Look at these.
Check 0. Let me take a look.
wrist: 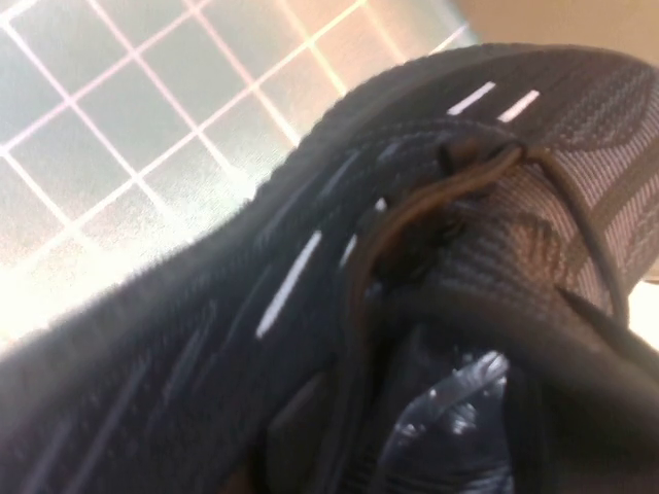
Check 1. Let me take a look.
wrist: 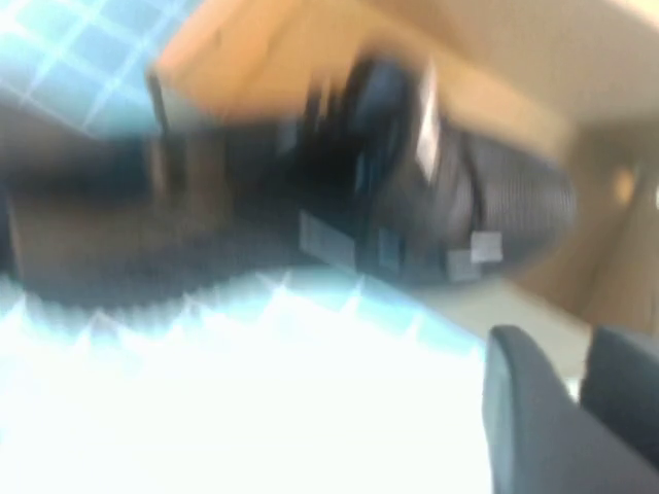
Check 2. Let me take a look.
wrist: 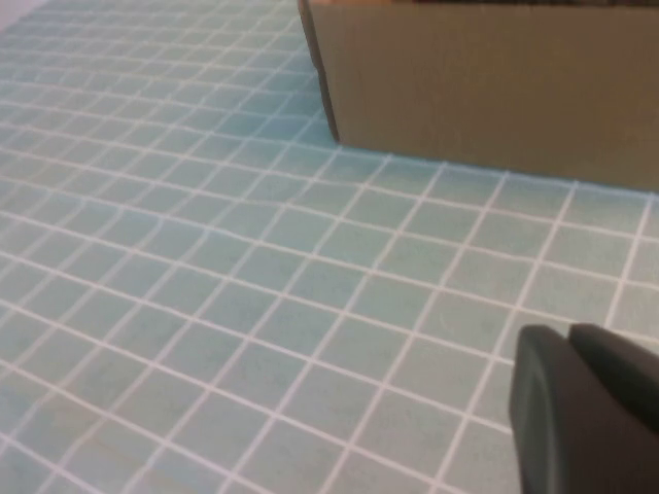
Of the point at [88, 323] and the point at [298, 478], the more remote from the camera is the point at [88, 323].
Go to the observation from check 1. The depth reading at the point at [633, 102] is 18 inches.
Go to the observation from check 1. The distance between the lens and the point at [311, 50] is 20 inches.
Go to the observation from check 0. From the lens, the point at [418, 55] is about 15 inches away.
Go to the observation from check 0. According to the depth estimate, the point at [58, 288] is 12 inches from the camera.
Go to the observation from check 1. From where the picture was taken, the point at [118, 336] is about 17 inches away.
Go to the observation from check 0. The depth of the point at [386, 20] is 14 inches.
